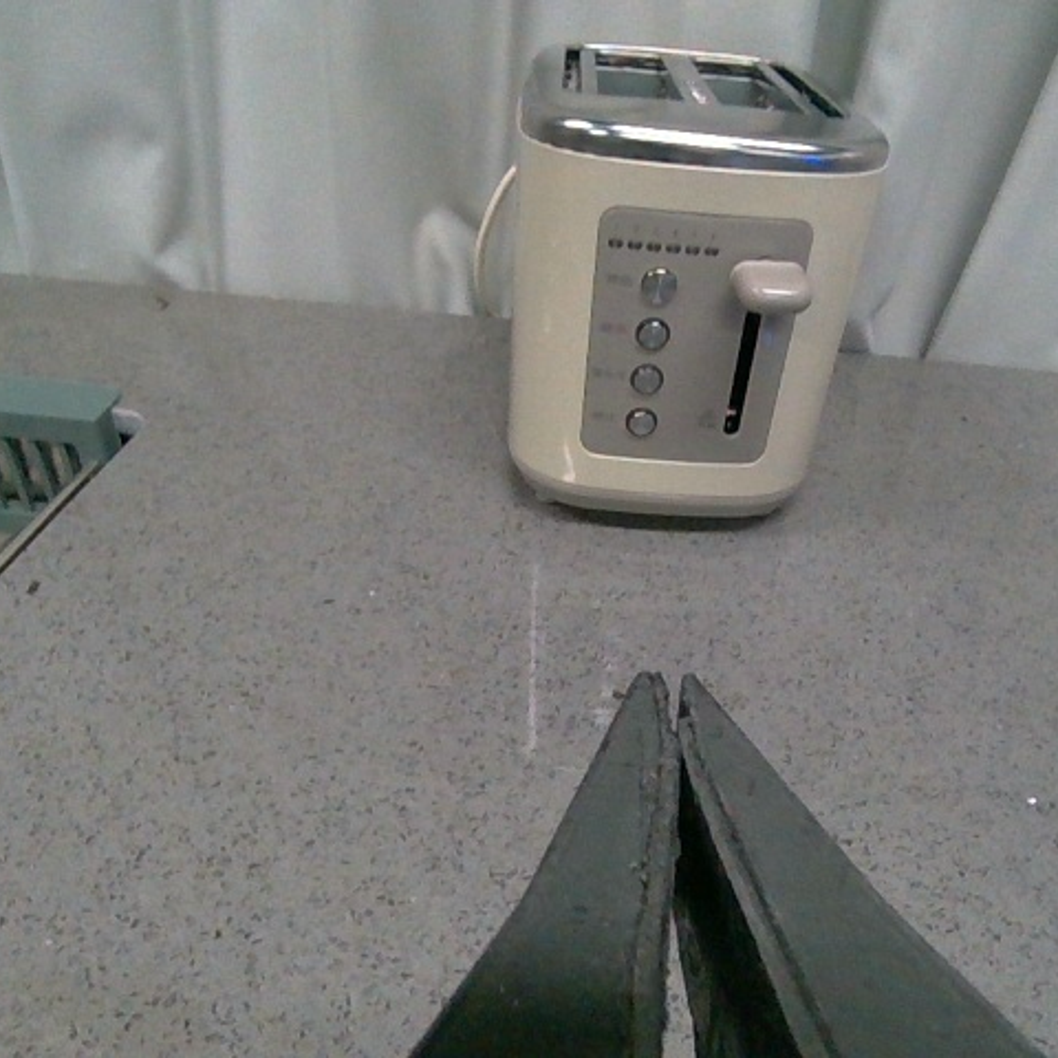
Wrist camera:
### Am I right that the toaster is wider than 85 millimeters? Reply YES or NO.
YES.

### At what distance from the camera does the toaster appear? Measure in millimetres. No need to be exact. Tell me briefly.
336 millimeters.

